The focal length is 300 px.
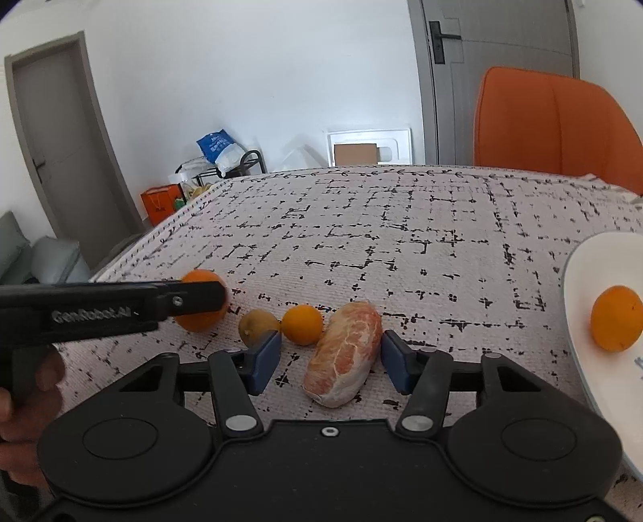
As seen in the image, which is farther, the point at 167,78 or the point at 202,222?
the point at 167,78

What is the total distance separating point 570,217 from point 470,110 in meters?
1.33

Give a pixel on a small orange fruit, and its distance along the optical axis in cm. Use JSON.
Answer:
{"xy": [302, 325], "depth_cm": 16.8}

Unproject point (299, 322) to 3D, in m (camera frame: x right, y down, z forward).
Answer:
(-0.017, 0.033, 0.168)

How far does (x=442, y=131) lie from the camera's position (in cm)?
136.3

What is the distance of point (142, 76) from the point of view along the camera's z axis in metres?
1.60

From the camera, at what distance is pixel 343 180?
1.260 feet

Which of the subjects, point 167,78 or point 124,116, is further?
point 124,116

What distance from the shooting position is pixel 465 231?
0.781 ft

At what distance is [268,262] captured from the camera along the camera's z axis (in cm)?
25.0

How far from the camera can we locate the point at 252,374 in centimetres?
8.8

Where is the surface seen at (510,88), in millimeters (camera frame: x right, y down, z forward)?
(368, -362, 452)

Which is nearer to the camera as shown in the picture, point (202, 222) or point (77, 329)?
point (77, 329)

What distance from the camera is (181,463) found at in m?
0.04

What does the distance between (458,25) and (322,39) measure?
2.323 ft

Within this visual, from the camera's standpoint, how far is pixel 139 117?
1834 millimetres

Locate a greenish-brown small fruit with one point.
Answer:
(257, 327)

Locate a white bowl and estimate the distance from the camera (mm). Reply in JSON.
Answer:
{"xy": [578, 281], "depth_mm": 129}

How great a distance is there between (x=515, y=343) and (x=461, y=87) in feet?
4.91

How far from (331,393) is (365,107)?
1.59 m
